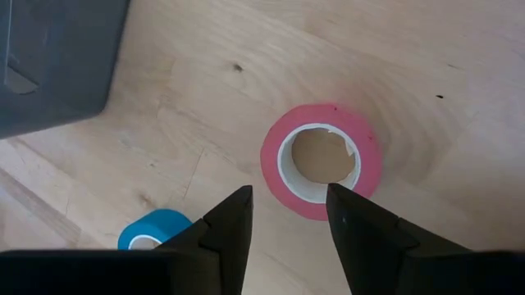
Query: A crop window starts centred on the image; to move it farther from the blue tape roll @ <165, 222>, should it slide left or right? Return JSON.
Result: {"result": "right"}
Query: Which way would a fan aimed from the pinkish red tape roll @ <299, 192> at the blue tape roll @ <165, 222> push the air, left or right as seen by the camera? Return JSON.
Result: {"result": "left"}
